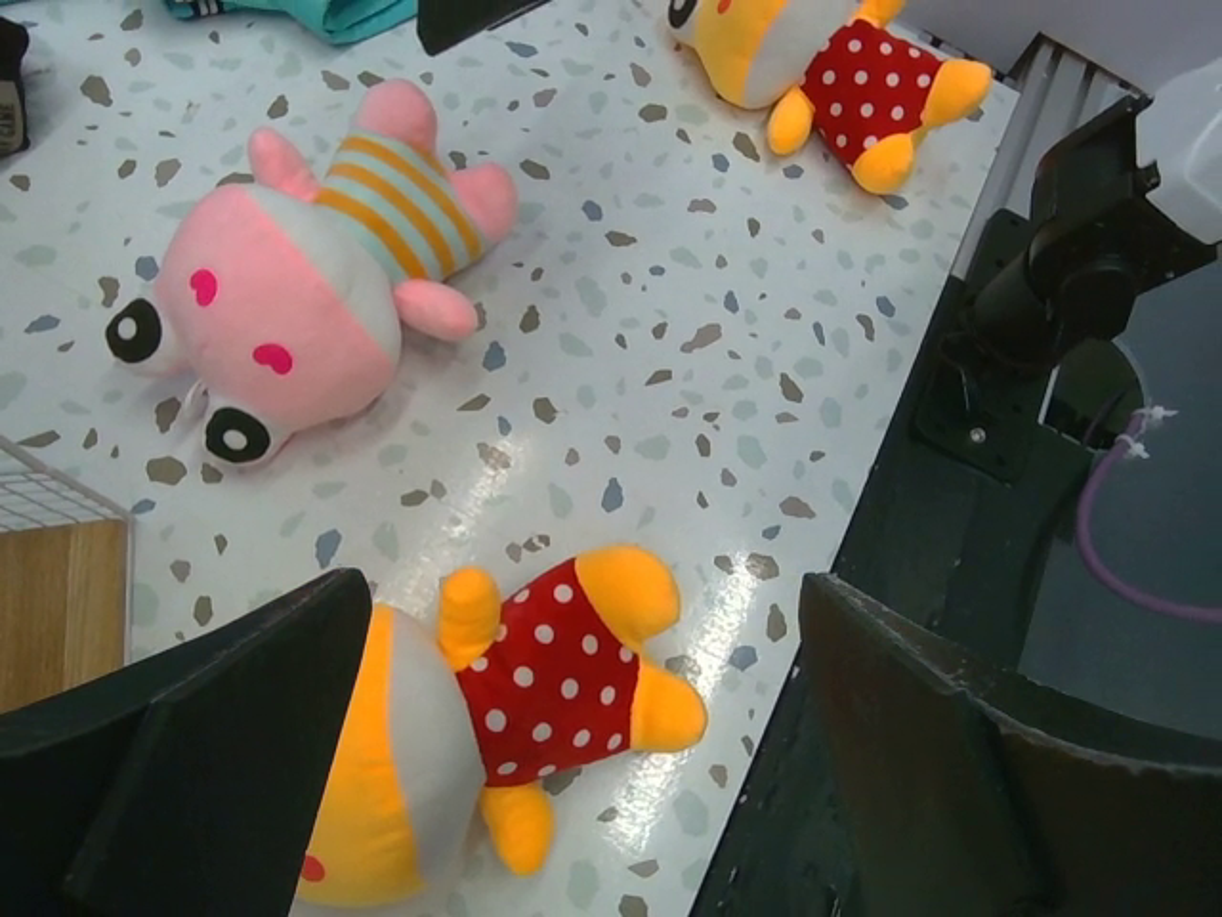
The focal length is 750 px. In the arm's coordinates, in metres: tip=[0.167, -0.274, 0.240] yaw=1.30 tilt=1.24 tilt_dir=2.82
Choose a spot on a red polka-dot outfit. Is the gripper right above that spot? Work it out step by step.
Red polka-dot outfit: at (501, 698)
Where the gripper would land: (540, 678)
Gap right in the picture ≈ -0.015 m
Gap up in the picture ≈ -0.007 m
Picture right, in the arm's axes = (cos(yaw), sin(yaw)) = (cos(1.30), sin(1.30)) = (0.267, 0.964)
Picture up, in the arm's axes = (-sin(yaw), cos(yaw)) = (-0.964, 0.267)
Move = gap right × picture right + gap up × picture up = -0.015 × (0.267, 0.964) + (-0.007) × (-0.964, 0.267) = (0.003, -0.016) m
Goal = tip + move = (0.167, -0.274) + (0.003, -0.016) = (0.170, -0.290) m
Length of the move = √(0.003² + (-0.016)²) = 0.016 m
Lined up (within 0.02 m)? 0.016 < 0.02, so yes
